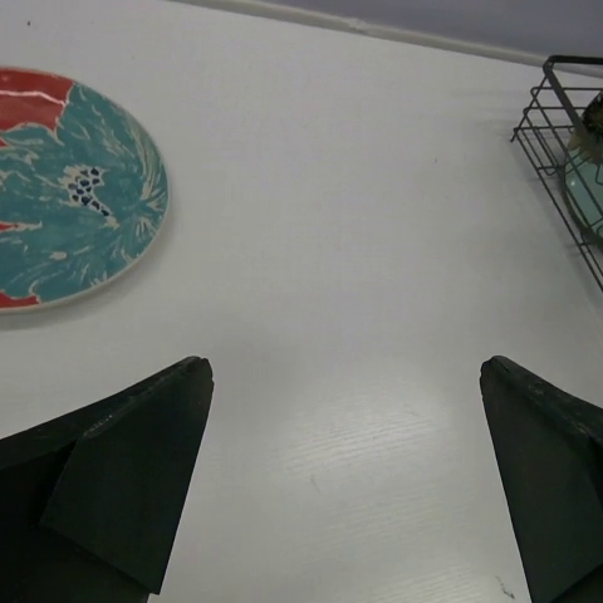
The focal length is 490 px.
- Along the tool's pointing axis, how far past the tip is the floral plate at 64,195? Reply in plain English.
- Counting only the direction the gripper points, the floral plate at 64,195 is ahead of the jaw tips by 0.224 m.
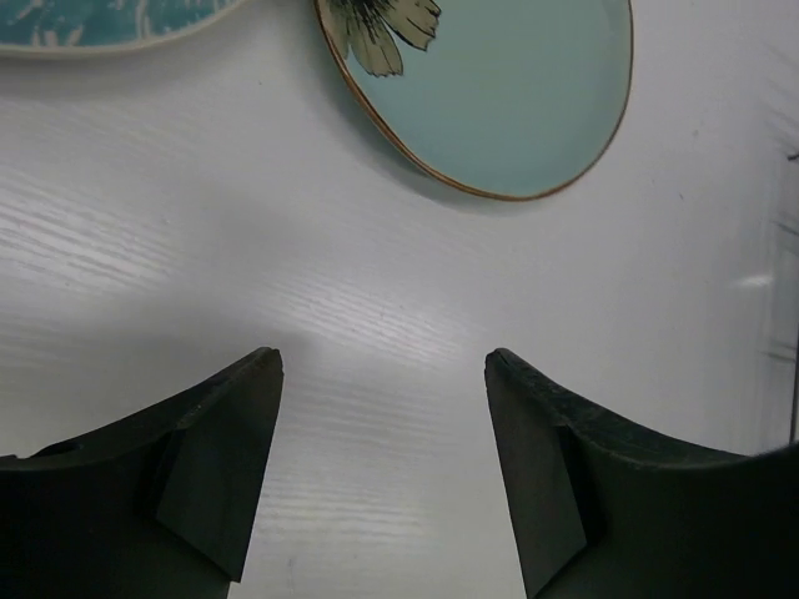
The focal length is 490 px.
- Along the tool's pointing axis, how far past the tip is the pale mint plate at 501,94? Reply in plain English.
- Counting only the direction the gripper points, the pale mint plate at 501,94 is ahead of the jaw tips by 0.166 m.
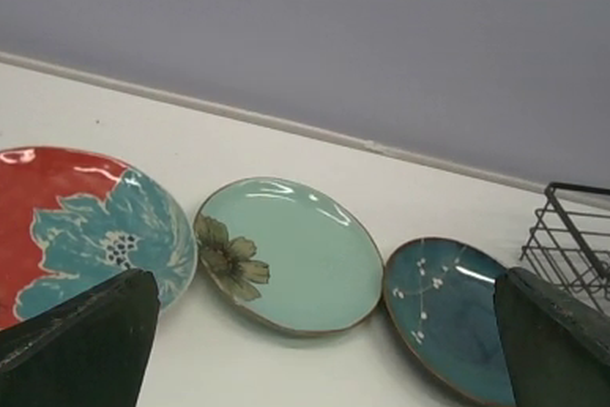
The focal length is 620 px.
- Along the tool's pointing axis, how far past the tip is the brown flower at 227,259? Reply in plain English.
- Counting only the direction the gripper points, the brown flower at 227,259 is ahead of the jaw tips by 0.247 m.
